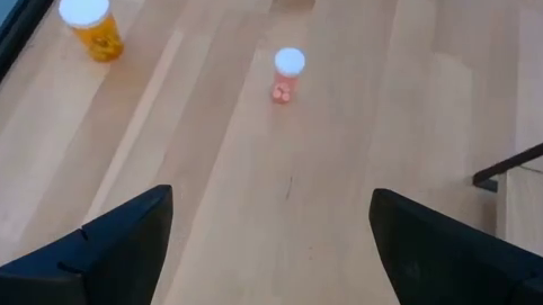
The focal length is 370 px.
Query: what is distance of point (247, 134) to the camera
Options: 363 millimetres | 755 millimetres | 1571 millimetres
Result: 363 millimetres
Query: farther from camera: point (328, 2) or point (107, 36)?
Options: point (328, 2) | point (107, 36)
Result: point (328, 2)
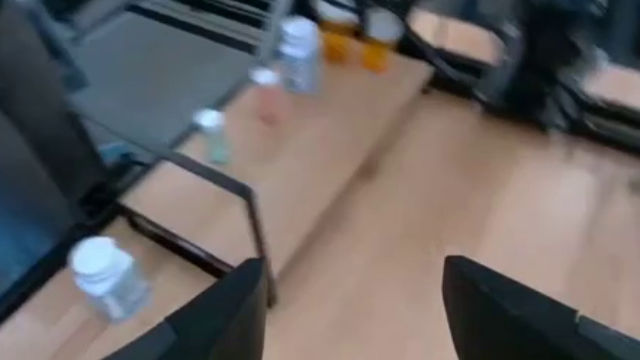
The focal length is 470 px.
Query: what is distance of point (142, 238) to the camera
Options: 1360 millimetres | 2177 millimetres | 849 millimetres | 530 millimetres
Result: 530 millimetres
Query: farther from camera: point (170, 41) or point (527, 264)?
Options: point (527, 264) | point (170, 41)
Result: point (170, 41)
